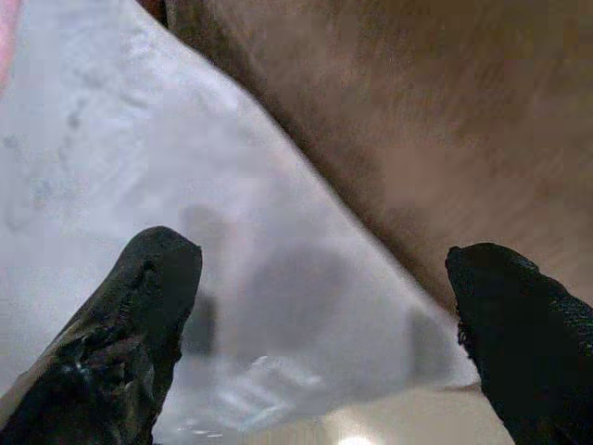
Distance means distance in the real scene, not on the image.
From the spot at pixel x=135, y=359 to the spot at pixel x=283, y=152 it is 11.3 centimetres.
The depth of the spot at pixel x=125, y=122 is 18.9 centimetres.
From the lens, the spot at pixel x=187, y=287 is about 9.3 centimetres away.
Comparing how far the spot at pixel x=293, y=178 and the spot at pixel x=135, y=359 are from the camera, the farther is the spot at pixel x=293, y=178.
